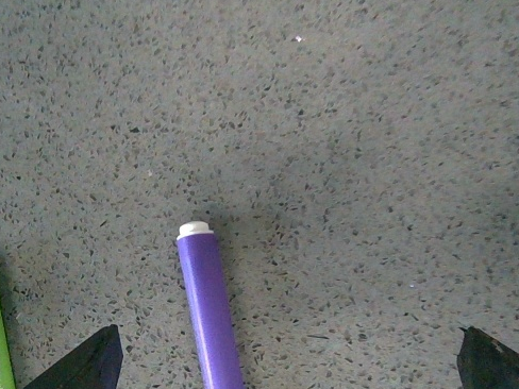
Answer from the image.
**How far is the fingertip position from the purple pen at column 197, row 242? Round it.**
About 7 centimeters from the purple pen.

